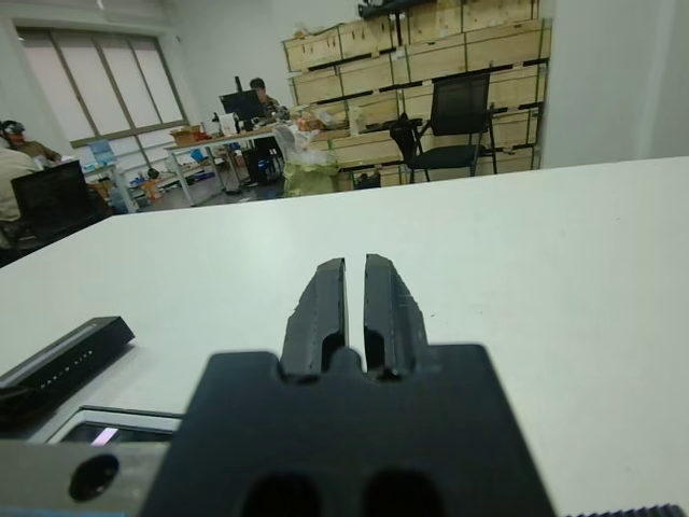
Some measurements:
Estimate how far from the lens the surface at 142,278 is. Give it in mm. 440 millimeters
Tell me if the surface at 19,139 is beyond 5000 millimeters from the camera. no
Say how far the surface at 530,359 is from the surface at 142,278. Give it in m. 0.472 meters
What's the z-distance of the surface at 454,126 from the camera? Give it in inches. 88.8 inches
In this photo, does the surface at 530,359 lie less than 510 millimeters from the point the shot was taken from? yes
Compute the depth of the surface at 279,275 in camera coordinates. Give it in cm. 37.4 centimeters
